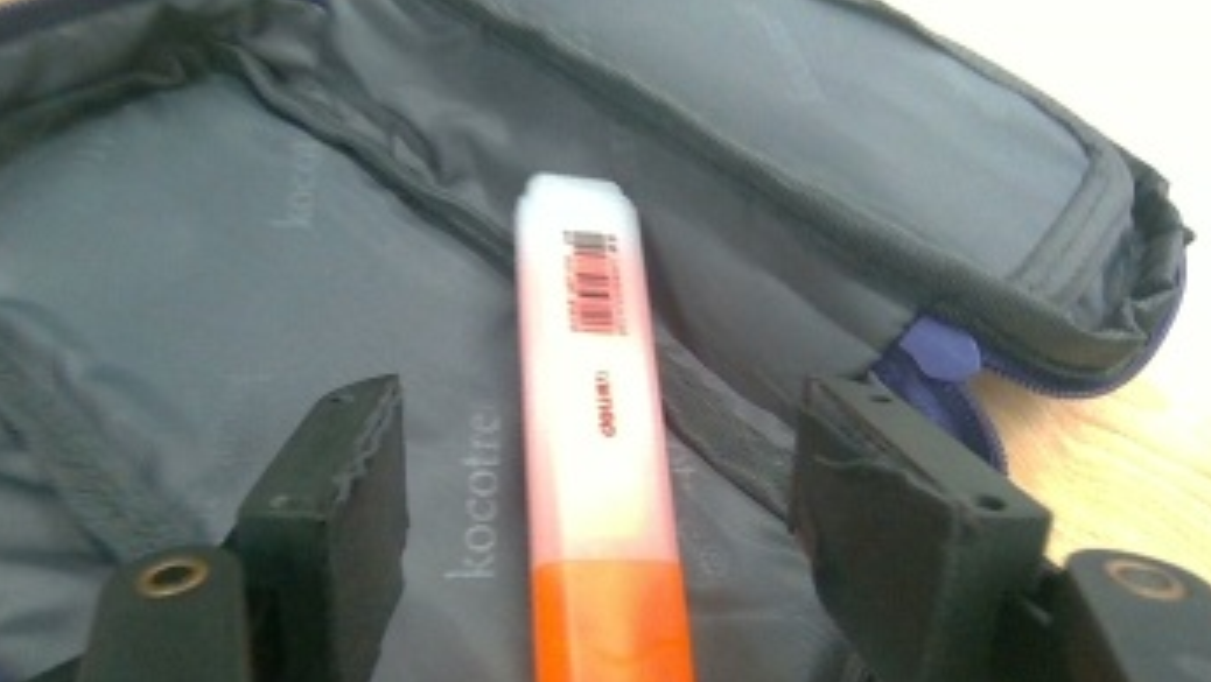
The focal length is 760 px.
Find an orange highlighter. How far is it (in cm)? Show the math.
Position in the image: (596, 494)
Edges: (528, 497), (671, 488)
Apparent size = sqrt((671 - 528)^2 + (497 - 488)^2) = 143 px
Actual size: about 2.5 cm
Depth = focal length * actual size / apparent size = 760 * 2.5 / 143 = 13.3 cm
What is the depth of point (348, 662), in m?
0.074
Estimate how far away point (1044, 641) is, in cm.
6.6
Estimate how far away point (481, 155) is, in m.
0.174
